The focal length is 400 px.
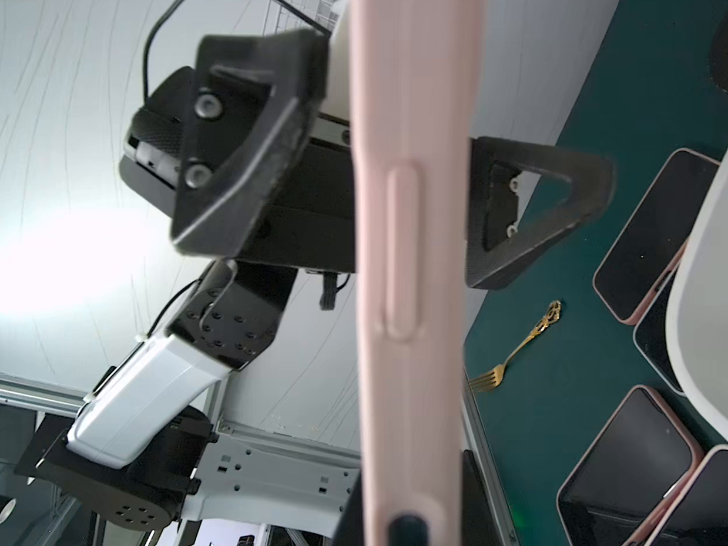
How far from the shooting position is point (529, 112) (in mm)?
574

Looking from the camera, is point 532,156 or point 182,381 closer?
point 532,156

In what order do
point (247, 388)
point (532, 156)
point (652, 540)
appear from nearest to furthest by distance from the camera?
point (532, 156)
point (652, 540)
point (247, 388)

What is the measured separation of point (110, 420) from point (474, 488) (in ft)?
1.078

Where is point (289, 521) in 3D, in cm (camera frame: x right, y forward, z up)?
(-7.2, 42.3, -23.4)

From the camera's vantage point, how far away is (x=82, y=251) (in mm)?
681

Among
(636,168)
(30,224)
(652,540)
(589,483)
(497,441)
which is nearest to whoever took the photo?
(652,540)

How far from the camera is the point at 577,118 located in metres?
0.522

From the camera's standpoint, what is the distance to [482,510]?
0.075 meters

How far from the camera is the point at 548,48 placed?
541 millimetres

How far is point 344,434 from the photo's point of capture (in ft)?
2.738

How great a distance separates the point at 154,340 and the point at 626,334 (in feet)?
1.264

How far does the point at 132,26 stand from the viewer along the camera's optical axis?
55.9 centimetres

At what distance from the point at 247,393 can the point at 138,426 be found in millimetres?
488

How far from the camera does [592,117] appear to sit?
19.19 inches

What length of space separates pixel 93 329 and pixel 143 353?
548 millimetres

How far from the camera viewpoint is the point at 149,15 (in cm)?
55.4

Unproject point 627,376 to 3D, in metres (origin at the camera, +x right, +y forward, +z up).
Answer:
(0.234, 0.332, -0.085)

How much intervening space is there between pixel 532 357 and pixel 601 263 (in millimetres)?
140

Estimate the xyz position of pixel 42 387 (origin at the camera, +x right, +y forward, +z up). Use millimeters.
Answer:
(-576, 789, -189)

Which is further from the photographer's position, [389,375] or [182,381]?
[182,381]

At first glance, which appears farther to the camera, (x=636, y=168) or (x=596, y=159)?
(x=636, y=168)

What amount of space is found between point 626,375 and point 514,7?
1.569ft
